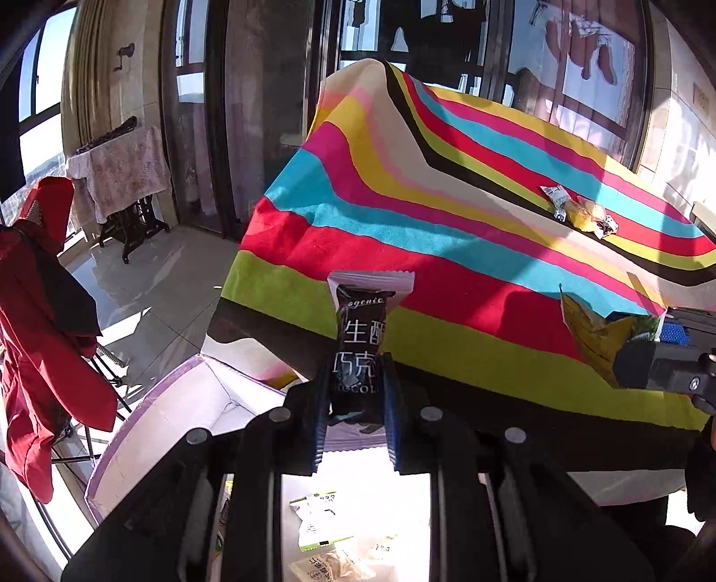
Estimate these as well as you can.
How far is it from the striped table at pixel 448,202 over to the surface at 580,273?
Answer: 18.6 cm
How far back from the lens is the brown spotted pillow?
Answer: I don't see the brown spotted pillow anywhere in the frame.
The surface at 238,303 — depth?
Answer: 16.5 cm
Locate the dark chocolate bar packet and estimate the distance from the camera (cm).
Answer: 359,340, 10.7 cm
